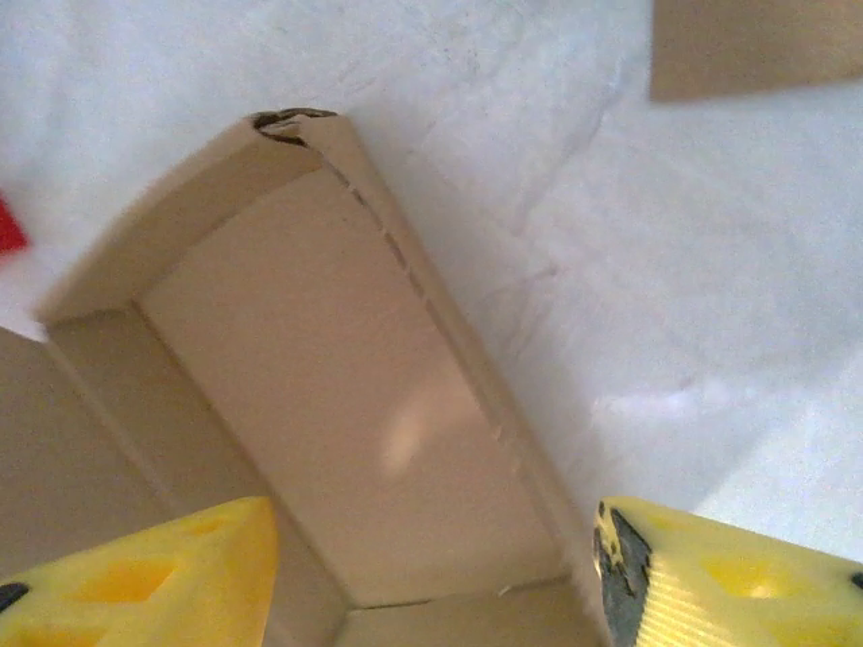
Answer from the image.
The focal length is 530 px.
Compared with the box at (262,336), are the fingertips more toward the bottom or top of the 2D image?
bottom
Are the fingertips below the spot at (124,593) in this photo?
no
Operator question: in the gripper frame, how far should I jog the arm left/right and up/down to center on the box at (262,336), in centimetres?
left by 7.0, then down by 2.9
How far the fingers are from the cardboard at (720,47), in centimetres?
12.7
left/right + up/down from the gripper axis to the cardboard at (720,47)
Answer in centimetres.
right by 6.9, then up by 7.7
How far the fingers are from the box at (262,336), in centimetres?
14.8
